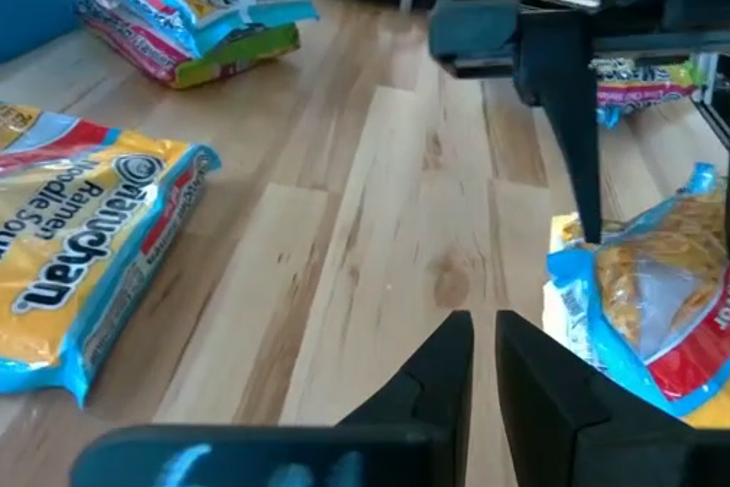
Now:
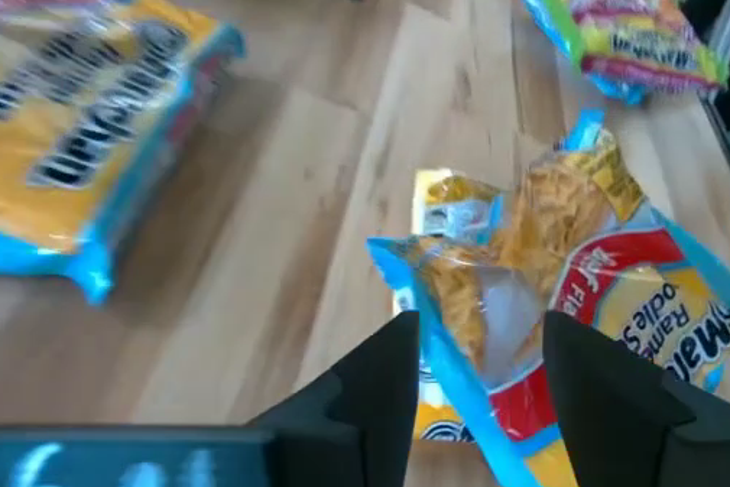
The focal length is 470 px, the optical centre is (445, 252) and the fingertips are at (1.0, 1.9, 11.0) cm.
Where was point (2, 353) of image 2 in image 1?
out of view
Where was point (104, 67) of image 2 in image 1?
[87, 201]
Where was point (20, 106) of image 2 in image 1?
[10, 247]
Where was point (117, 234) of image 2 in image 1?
[97, 342]
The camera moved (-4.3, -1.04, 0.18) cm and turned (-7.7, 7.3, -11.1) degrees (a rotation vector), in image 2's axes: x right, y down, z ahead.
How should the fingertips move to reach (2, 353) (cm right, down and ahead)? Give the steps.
Same point in image 1: out of view, so can't triangulate
Depth ≈ 13.3 cm
Right of the camera ≈ -12.7 cm
Down from the camera ≈ 2.9 cm
From the fingertips = (right, down, depth) − fingertips = (-12.7, 2.9, 13.3) − (1.0, 1.9, 11.0) = (-13.7, 1.0, 2.3) cm
Between the fingers? no
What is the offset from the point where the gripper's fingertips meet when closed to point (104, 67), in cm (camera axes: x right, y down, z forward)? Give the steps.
Same point in image 1: (87, 201)
Lens distortion: small
Corrected for the turn = (87, 201) rotated by (7.7, -7.3, 11.1) degrees = (-8, 40)
Parallax in x = -8 − 104 = -112 px
Pixels from centre = -8 − 445 = -453 px
Depth = (focal length × move right − pixels from centre × move ahead) / parallax = (470 × (-4.3) − (-453) × 0.18) / (-112) = (-2021 − (-81.54)) / (-112) = -1939.46 / (-112) = 17.3 cm
Right of the camera ≈ -12.7 cm
Down from the camera ≈ -6.9 cm
From the fingertips = (right, down, depth) − fingertips = (-12.7, -6.9, 17.3) − (1.0, 1.9, 11.0) = (-13.7, -8.8, 6.3) cm
Between the fingers? no
